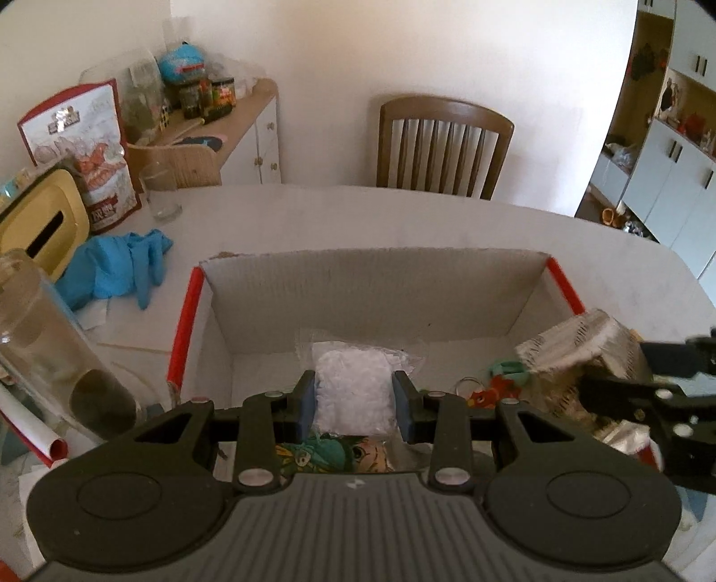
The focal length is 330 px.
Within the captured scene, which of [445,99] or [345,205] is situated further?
[445,99]

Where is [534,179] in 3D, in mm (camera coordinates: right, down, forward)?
(621, -431, 1006)

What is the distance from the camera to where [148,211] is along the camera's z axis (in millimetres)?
385

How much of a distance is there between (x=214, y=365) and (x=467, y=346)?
0.655 feet

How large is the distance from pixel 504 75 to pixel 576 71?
27.1 cm

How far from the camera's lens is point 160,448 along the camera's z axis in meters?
0.064

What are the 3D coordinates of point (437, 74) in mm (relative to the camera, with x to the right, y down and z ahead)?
(222, -622, 749)

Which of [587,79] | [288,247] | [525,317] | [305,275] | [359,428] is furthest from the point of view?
[587,79]

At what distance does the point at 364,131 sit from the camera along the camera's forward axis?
0.874m

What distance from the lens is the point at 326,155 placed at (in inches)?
36.28

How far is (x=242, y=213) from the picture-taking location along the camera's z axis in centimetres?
38.0

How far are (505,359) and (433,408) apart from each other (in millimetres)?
195

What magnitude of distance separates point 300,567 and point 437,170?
103.3 centimetres

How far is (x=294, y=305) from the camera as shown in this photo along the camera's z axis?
224 millimetres

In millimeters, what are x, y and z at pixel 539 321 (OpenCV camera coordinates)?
(145, 14, 239)

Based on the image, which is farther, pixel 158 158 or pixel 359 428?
pixel 158 158

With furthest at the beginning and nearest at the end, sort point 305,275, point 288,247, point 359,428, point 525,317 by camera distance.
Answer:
point 288,247 → point 525,317 → point 305,275 → point 359,428

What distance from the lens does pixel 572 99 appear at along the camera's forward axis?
766mm

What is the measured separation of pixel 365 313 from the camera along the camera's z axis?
24.0cm

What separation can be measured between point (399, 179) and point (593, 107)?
746mm

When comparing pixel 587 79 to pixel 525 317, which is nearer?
pixel 525 317

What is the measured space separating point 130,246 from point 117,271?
0.100 ft

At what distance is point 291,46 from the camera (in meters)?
0.669
